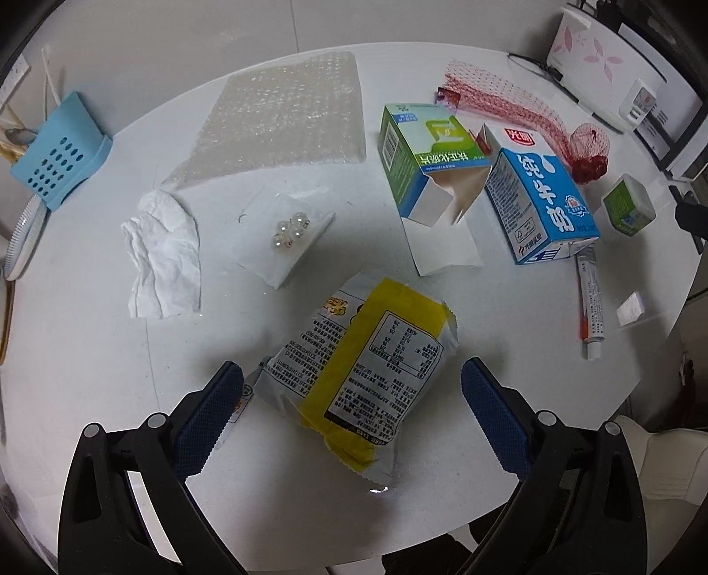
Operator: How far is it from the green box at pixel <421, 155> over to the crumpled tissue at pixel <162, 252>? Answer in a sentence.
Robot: As the crow flies, the green box at pixel <421, 155> to the crumpled tissue at pixel <162, 252> is 0.195 meters.
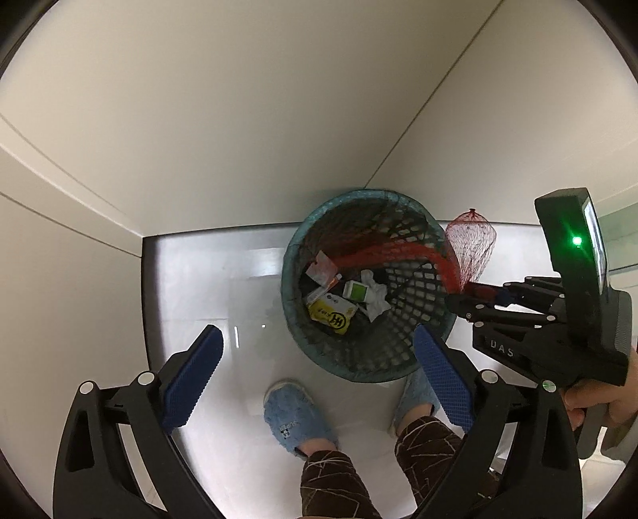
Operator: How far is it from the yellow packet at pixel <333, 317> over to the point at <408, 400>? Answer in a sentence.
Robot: As the crow flies, the yellow packet at pixel <333, 317> to the point at <408, 400> is 0.284 meters.
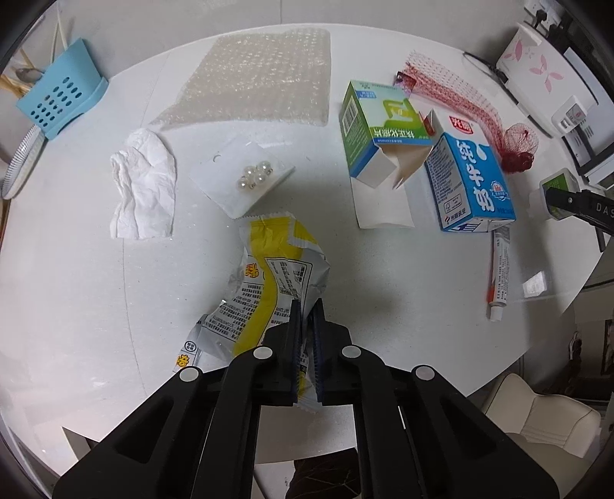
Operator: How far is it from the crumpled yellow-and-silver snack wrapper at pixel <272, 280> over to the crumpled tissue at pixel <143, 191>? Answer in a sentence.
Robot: As the crow flies, the crumpled yellow-and-silver snack wrapper at pixel <272, 280> to the crumpled tissue at pixel <143, 191> is 0.149 meters.
